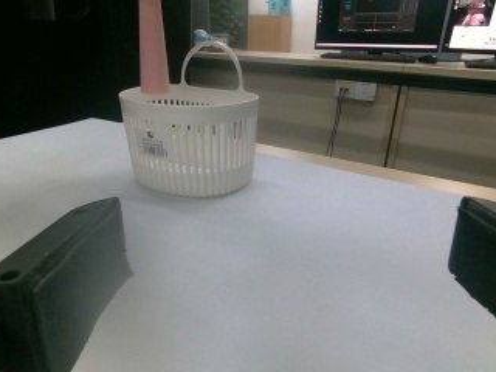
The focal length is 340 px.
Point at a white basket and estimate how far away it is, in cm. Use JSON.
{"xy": [189, 126], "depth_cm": 32.6}
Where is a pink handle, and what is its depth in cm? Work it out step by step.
Position in the image: (155, 84)
Endpoints: (140, 47), (165, 47)
Apparent size = 165 − 140 = 25 px
Real size ≈ 2.8 cm
Depth = focal length × real size ÷ apparent size = 340 × 2.8 ÷ 25 = 38.1 cm
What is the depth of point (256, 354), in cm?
19.0
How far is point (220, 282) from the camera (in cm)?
24.4
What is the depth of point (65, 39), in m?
1.28
